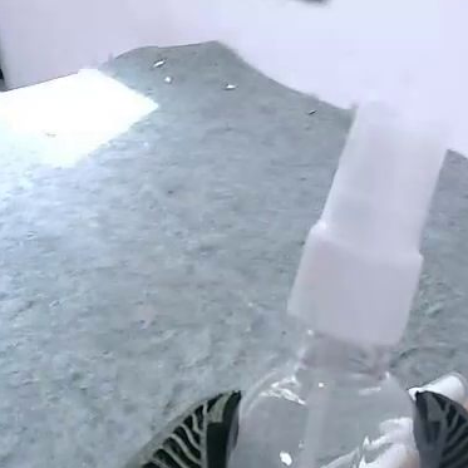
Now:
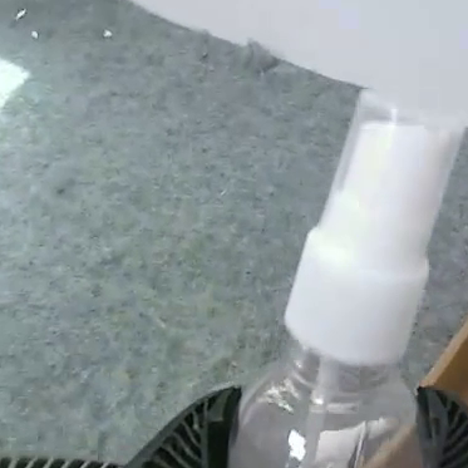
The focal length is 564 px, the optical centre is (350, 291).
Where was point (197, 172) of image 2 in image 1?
[295, 194]
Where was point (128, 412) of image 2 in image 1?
[206, 370]
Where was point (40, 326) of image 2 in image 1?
[134, 289]
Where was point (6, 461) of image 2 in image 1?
moved
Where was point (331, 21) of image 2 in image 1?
[431, 92]
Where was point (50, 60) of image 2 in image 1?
[178, 99]
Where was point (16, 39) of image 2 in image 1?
[152, 81]
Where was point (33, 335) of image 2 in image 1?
[126, 295]
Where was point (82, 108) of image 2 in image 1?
[199, 135]
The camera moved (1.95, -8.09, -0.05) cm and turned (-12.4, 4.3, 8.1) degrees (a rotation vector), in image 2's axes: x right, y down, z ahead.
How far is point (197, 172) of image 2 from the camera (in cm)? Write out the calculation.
Match in image 1: (295, 194)
Lens distortion: small
Corrected for the turn = (295, 194) rotated by (12.4, -4.3, -8.1) degrees = (224, 73)
Parallax in y = 73 - 172 = -99 px
Pixels from centre = 73 - 291 = -218 px
Depth = (focal length · move down - pixels from centre · move ahead) / parallax = (564 · (-8.09) - (-218) · (-0.05)) / (-99) = (-4562.76 - 10.9) / (-99) = -4573.66 / (-99) = 46.2 cm
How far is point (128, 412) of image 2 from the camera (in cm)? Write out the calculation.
Match in image 1: (206, 370)
Lens distortion: small
Corrected for the turn = (206, 370) rotated by (12.4, -4.3, -8.1) degrees = (166, 271)
Parallax in y = 271 - 412 = -141 px
Pixels from centre = 271 - 291 = -20 px
Depth = (focal length · move down - pixels from centre · move ahead) / parallax = (564 · (-8.09) - (-20) · (-0.05)) / (-141) = (-4562.76 - 1) / (-141) = -4563.76 / (-141) = 32.4 cm
